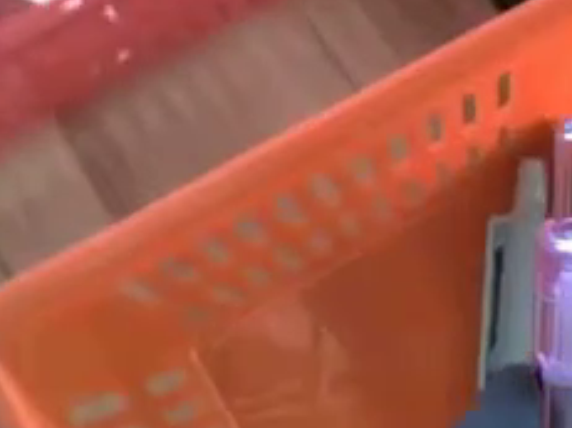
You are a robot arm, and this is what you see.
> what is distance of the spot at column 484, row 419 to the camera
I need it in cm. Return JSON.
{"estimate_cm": 8.3}
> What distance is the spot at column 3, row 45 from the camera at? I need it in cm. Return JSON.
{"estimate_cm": 14.0}
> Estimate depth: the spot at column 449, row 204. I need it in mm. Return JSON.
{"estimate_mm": 168}
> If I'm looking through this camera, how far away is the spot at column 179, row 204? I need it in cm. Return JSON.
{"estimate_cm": 12.1}
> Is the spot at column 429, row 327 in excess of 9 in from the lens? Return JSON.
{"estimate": false}
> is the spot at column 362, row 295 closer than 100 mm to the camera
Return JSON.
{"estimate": false}
